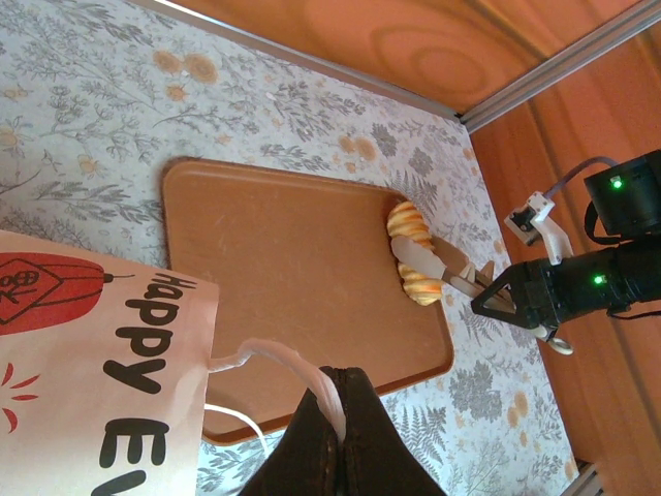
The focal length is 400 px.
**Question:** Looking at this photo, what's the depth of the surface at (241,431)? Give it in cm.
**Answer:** About 35.4 cm from the camera.

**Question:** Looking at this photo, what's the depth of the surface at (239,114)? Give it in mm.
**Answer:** Maybe 480 mm.

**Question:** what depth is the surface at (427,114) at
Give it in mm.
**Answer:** It's about 779 mm away.

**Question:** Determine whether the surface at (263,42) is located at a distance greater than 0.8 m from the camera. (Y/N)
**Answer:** N

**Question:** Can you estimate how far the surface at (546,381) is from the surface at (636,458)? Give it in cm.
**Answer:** 18.0 cm

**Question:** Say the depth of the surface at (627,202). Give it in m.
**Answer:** Roughly 0.344 m from the viewpoint.

